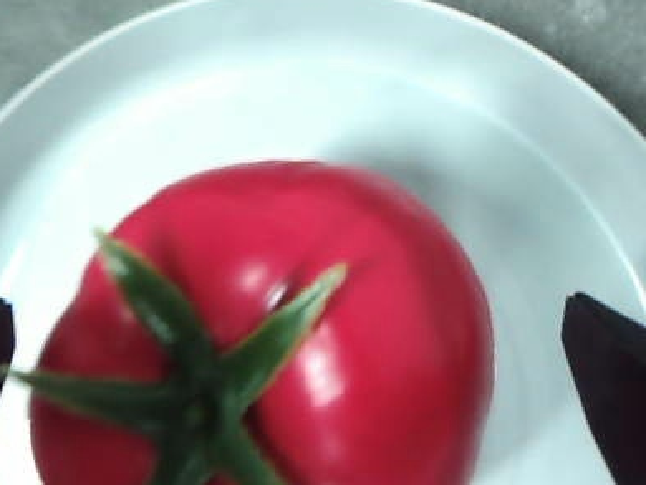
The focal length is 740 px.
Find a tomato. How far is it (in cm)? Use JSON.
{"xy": [365, 416], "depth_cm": 10.4}
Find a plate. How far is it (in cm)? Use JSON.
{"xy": [398, 85], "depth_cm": 17.5}
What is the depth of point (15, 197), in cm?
18.3
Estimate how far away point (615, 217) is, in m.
0.159
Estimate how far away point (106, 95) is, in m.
0.182
